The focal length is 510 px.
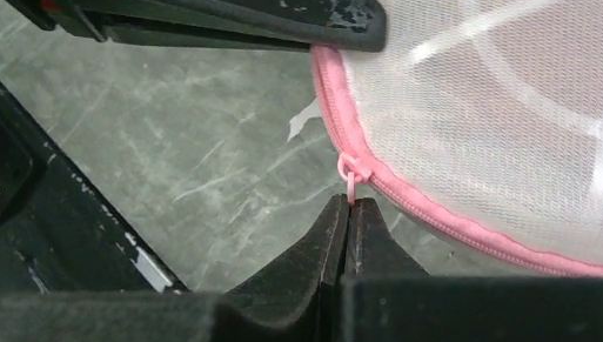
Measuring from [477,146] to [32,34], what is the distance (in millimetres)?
391

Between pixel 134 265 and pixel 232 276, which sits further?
pixel 134 265

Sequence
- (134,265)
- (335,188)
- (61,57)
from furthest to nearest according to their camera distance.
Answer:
(61,57)
(134,265)
(335,188)

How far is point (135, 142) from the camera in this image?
346 mm

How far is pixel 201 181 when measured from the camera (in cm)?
31.6

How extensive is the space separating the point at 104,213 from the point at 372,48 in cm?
25.4

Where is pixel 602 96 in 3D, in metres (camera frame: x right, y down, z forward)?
(0.078, -0.019, 0.122)

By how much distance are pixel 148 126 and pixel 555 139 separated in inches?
10.80

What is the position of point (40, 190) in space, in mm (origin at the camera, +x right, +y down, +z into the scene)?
(-174, 13, 372)

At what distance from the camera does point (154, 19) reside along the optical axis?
0.479 feet

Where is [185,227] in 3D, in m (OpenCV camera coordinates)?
(-0.067, 0.033, 0.315)

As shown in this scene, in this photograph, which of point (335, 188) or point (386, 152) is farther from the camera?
point (335, 188)

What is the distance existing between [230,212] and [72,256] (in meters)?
0.116

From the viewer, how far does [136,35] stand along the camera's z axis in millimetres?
153

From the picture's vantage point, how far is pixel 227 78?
0.324 meters

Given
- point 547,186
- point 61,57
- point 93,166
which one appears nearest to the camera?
point 547,186

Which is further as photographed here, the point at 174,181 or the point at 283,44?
the point at 174,181

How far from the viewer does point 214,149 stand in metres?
0.317

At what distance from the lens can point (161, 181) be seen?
0.330 m

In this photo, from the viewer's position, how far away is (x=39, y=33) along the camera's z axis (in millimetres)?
411

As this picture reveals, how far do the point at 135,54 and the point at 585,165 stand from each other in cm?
31.3

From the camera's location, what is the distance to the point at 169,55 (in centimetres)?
34.9
